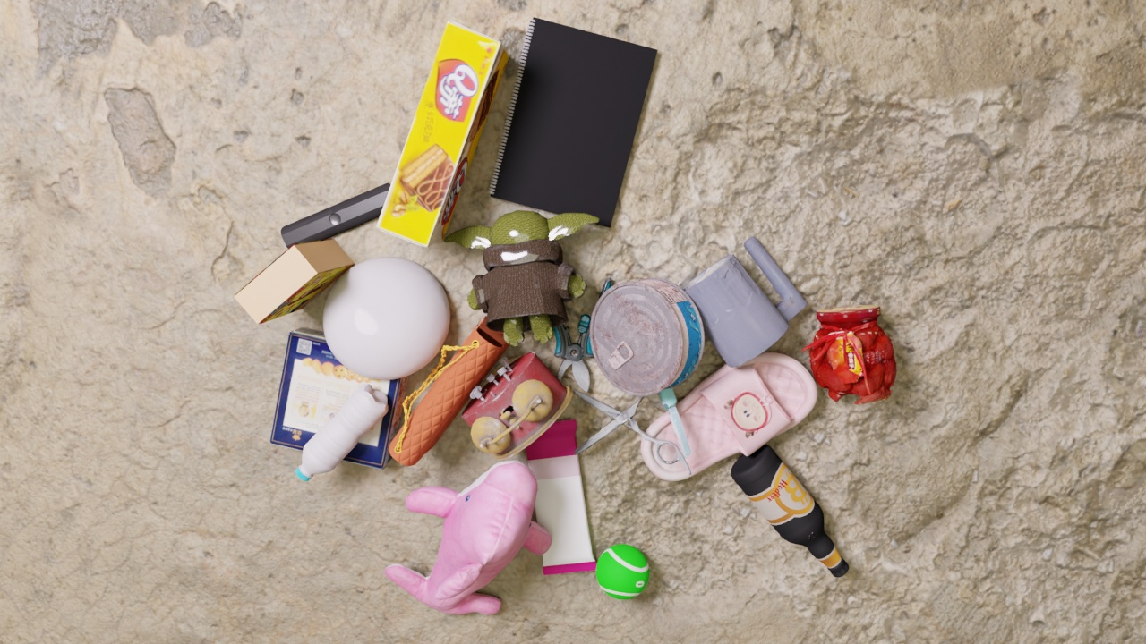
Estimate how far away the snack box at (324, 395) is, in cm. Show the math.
Edge pixels: (319, 334), (298, 449)
Physical size ≈ 14.3 cm
Apparent size = √((319 - 298)² + (449 - 334)²) = 117 px
Focal length ≈ 820 px
Distance from the camera = focal length · physical size / apparent size = 820 · 14.3 / 117 = 100.2 cm
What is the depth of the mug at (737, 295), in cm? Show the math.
Edge pixels: (708, 336), (788, 278)
Physical size ≈ 11.3 cm
Apparent size = √((788 - 708)² + (336 - 278)²) = 99 px
Distance from the camera = focal length · physical size / apparent size = 820 · 11.3 / 99 = 93.6 cm
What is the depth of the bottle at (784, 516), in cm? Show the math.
Edge pixels: (745, 456), (842, 575)
Physical size ≈ 18.5 cm
Apparent size = √((842 - 745)² + (575 - 456)²) = 154 px
Distance from the camera = focal length · physical size / apparent size = 820 · 18.5 / 154 = 98.5 cm
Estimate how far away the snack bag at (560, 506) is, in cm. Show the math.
Edge pixels: (554, 423), (574, 572)
Physical size ≈ 18.7 cm
Apparent size = √((574 - 554)² + (572 - 423)²) = 150 px
Distance from the camera = focal length · physical size / apparent size = 820 · 18.7 / 150 = 102.2 cm
